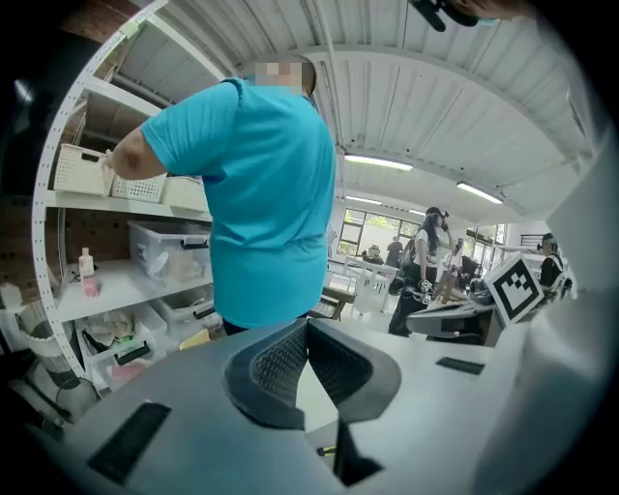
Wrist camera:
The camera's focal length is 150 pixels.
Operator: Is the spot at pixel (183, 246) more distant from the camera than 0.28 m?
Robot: Yep.
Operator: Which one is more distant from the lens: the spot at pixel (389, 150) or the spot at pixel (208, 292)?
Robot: spot at pixel (389, 150)
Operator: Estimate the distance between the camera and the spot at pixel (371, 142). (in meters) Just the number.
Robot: 2.11
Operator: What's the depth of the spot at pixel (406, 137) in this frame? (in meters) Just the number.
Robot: 1.70
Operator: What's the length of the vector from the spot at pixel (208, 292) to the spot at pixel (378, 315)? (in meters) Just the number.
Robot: 2.28
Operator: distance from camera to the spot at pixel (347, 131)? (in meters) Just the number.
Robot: 2.02
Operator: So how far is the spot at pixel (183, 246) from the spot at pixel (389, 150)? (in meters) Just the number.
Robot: 3.18
